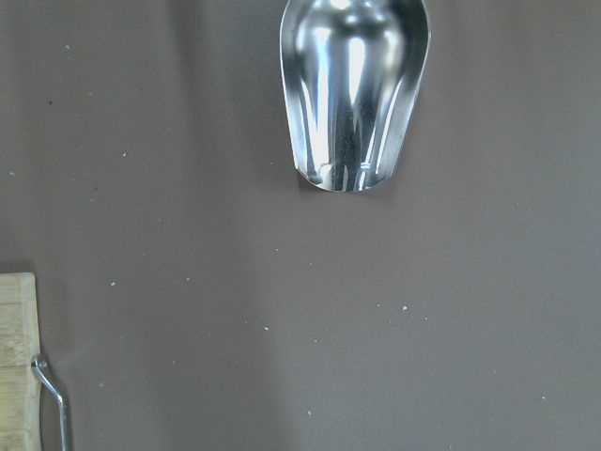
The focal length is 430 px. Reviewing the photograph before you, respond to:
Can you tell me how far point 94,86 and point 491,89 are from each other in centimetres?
29.6

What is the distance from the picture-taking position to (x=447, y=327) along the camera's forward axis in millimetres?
320

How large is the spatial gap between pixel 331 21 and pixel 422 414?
0.288 meters

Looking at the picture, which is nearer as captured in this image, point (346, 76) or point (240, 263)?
point (346, 76)

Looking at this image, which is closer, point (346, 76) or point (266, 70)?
point (346, 76)

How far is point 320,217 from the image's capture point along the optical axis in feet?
1.058

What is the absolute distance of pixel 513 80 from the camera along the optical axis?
32.1 centimetres

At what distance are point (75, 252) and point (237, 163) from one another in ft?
0.451

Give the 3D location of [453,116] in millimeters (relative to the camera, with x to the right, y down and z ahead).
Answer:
(112, -79, 321)

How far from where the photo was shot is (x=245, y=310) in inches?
12.68

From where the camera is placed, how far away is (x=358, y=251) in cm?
32.2

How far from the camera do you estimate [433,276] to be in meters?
0.321

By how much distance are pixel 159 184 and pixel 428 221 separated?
202 millimetres

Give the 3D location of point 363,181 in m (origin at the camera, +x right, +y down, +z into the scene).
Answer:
(0.044, -0.030, 0.307)

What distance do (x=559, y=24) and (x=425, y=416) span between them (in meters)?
0.307

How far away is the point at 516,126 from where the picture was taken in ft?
1.052

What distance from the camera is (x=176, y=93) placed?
324 millimetres

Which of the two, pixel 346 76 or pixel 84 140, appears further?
pixel 84 140

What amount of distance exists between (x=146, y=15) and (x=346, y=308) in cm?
26.5

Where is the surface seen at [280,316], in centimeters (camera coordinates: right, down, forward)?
(-1.6, 6.8, 32.2)

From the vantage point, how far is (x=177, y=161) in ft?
1.061
